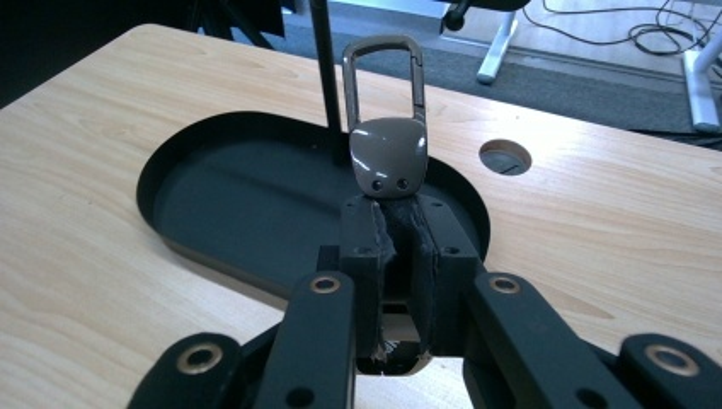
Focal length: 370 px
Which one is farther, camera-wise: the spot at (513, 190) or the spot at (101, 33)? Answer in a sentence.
Of the spot at (513, 190) and the spot at (101, 33), the camera is farther from the spot at (101, 33).
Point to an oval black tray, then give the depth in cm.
(247, 212), 32.4 cm
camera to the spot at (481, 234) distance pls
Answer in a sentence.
The z-distance from the camera to the spot at (481, 234) is 29.0 cm.
